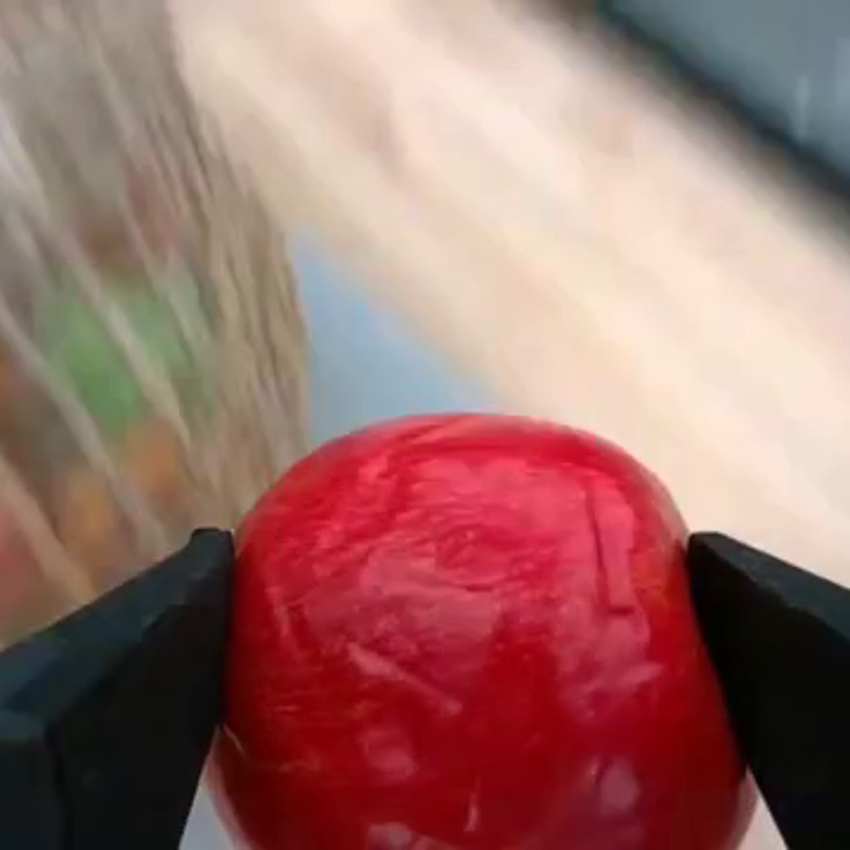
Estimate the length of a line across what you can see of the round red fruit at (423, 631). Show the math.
True size ≈ 5.8 cm
Edges: (230, 631), (700, 631)
Size in the image = 700 - 230 = 470 px
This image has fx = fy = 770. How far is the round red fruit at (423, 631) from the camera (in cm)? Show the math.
Depth = focal length × true size / size in the image = 770 × 5.8 / 470 = 9.5 cm
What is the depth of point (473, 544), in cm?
9.2
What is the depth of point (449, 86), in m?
0.465
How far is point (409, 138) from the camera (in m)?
0.446
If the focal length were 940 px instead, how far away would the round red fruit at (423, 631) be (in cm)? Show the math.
Depth = focal length × true size / size in the image = 940 × 5.8 / 470 = 11.6 cm
